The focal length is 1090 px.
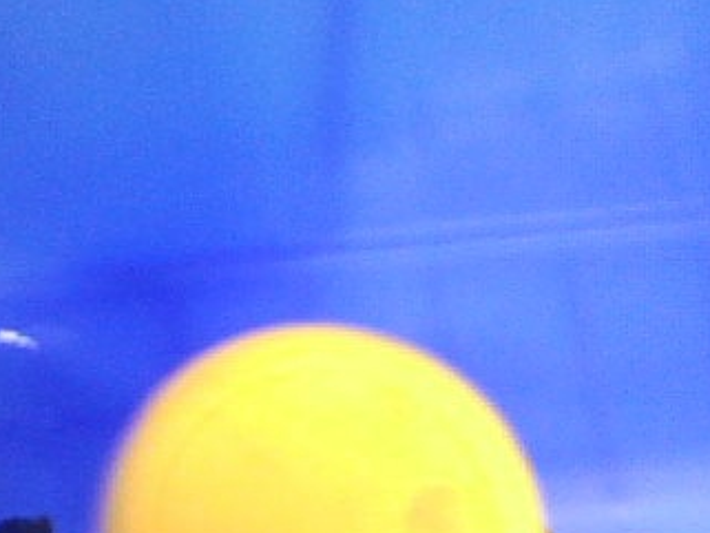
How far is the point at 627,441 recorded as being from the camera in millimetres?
193

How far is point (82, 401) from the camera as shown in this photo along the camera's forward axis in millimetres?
191

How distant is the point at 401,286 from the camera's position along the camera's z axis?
0.637 ft

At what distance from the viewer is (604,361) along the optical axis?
19.7cm

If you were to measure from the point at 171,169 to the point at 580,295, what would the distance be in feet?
0.278

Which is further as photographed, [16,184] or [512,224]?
[512,224]

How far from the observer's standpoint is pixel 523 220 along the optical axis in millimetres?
180

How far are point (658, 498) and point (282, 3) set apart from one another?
114 mm

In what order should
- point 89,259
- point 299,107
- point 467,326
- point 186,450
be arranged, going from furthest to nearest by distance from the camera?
point 467,326
point 89,259
point 299,107
point 186,450

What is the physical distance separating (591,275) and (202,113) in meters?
0.090

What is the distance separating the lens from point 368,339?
4.03 inches

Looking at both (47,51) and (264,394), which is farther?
(47,51)

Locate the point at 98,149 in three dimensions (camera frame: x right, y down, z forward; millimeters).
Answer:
(-34, -15, 140)

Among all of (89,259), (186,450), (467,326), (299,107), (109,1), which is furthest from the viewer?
(467,326)

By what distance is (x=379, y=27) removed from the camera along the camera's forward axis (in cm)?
12.6

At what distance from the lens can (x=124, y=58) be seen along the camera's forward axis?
0.124 metres

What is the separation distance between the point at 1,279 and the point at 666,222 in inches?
4.35

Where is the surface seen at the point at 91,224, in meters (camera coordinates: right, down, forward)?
(-0.039, -0.006, 0.160)

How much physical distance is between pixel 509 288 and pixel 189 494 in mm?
115

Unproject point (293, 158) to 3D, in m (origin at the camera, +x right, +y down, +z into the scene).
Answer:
(-0.009, -0.015, 0.150)

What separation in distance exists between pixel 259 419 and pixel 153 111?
5.4cm

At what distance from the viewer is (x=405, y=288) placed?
0.637ft

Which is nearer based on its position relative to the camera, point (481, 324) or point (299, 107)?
point (299, 107)
